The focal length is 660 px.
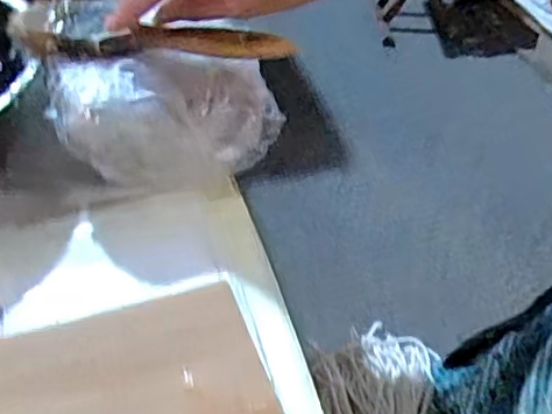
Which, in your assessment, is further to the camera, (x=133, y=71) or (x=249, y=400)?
(x=133, y=71)

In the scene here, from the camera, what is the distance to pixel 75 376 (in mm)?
327

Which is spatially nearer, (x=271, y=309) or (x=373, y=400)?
(x=271, y=309)

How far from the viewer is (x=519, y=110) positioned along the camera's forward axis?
1.67 m

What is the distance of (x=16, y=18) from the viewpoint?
0.42m

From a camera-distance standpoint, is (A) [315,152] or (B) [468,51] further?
(B) [468,51]

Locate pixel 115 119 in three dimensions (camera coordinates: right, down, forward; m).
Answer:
(-0.093, -0.050, 0.383)

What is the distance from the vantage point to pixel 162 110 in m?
0.39

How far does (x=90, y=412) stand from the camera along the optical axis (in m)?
0.32

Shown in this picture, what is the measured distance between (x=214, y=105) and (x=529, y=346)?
0.23m

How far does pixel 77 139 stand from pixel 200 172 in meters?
0.08

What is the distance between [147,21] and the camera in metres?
0.41

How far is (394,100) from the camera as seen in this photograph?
1636 mm

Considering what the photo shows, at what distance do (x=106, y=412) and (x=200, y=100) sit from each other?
182mm

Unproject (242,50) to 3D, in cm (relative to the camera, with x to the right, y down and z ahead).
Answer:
(-2.0, -9.5, 40.1)

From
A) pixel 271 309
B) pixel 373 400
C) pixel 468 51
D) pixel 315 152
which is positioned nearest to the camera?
pixel 271 309

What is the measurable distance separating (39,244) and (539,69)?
160.6 centimetres

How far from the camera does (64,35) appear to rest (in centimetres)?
41.6

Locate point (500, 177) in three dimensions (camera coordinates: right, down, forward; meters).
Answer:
(0.529, -0.069, 1.548)

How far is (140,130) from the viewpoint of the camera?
389 mm

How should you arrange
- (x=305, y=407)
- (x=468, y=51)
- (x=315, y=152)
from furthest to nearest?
(x=468, y=51)
(x=315, y=152)
(x=305, y=407)

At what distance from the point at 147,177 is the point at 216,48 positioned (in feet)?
0.30

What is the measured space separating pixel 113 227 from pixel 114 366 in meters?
0.10
